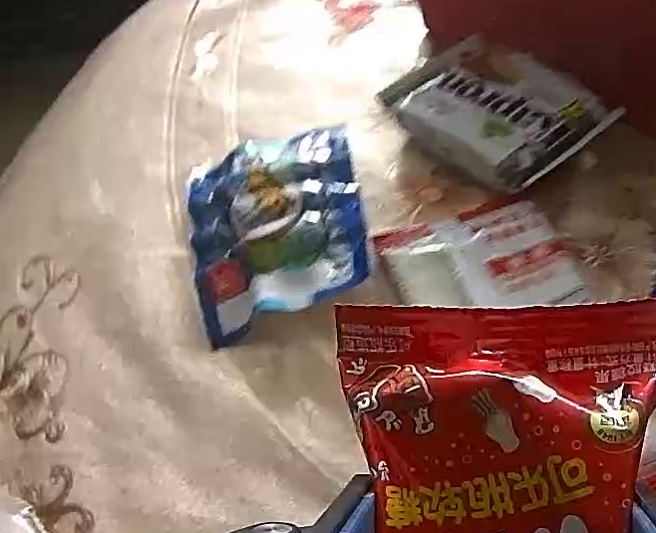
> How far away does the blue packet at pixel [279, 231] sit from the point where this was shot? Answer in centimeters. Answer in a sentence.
The range from the camera to the blue packet at pixel [279, 231] is 27.1 centimeters.
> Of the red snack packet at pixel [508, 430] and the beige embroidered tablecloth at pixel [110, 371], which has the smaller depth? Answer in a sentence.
Between the beige embroidered tablecloth at pixel [110, 371] and the red snack packet at pixel [508, 430], the nearer to the camera turns out to be the red snack packet.
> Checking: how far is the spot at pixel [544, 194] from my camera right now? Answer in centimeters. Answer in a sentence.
The spot at pixel [544, 194] appears at a camera distance of 26.7 centimeters.
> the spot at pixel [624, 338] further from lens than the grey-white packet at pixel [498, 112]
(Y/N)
N
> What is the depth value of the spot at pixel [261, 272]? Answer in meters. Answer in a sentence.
The camera is separated from the spot at pixel [261, 272] by 0.267 meters.
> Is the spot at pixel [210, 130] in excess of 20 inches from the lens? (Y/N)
N
